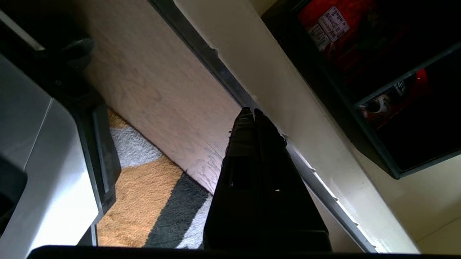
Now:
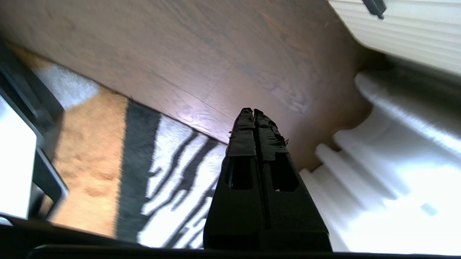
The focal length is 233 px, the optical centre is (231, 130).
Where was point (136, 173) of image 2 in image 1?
[162, 247]
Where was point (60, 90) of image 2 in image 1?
[124, 151]
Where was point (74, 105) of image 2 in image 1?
[131, 167]
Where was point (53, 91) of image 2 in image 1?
[119, 151]
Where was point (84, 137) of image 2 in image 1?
[126, 198]
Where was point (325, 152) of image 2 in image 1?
out of view
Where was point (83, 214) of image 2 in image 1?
out of view
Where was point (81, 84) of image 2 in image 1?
[146, 150]
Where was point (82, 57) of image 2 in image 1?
[157, 125]
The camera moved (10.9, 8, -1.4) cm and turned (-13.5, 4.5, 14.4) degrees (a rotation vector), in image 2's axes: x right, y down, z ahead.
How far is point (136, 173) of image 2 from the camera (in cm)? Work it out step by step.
Match in image 1: (162, 247)
Lens distortion: small
Corrected for the turn = (162, 247) rotated by (13.5, -4.5, -14.4) degrees = (172, 201)
Parallax in x = 172 - 136 = 36 px
Pixels from centre = 172 - 231 = -59 px
Depth = (focal length × move right - pixels from centre × move ahead) / parallax = (233 × 10.9 - (-59) × (-1.4)) / 36 = (2539.7 - 82.6) / 36 = 2457.1 / 36 = 68.3 cm
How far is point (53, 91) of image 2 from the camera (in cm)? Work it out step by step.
Match in image 1: (119, 151)
Lens distortion: small
Corrected for the turn = (119, 151) rotated by (13.5, -4.5, -14.4) degrees = (99, 127)
Parallax in x = 99 - 53 = 46 px
Pixels from centre = 99 - 231 = -132 px
Depth = (focal length × move right - pixels from centre × move ahead) / parallax = (233 × 10.9 - (-132) × (-1.4)) / 46 = (2539.7 - 184.8) / 46 = 2354.9 / 46 = 51.2 cm
